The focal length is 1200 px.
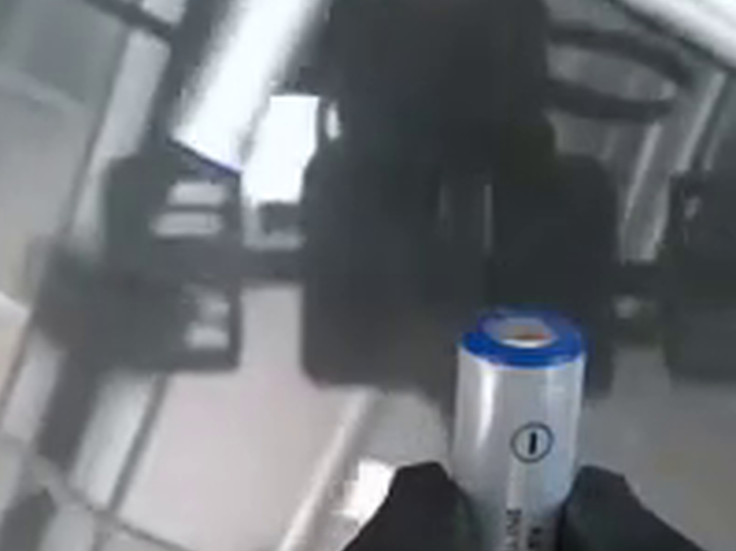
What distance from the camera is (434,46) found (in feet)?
0.504

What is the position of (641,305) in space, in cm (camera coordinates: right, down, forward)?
(3.7, 0.4, 15.9)

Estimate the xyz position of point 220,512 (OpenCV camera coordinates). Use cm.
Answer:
(-2.1, 3.3, 16.7)

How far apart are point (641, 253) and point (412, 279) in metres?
0.030

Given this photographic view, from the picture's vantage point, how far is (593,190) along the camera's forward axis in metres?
0.156

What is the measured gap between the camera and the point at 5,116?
0.157 m

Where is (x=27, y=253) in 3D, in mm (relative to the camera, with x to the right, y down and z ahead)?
(-45, -3, 161)

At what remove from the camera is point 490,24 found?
153 millimetres

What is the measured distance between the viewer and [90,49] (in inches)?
6.10

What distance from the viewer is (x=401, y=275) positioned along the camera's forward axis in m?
0.160

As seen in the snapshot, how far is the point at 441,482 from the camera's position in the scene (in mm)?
101

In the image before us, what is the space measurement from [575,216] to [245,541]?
64mm

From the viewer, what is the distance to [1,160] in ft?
0.519

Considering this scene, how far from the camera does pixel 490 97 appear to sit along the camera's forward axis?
155 millimetres

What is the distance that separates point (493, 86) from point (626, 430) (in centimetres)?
5.0
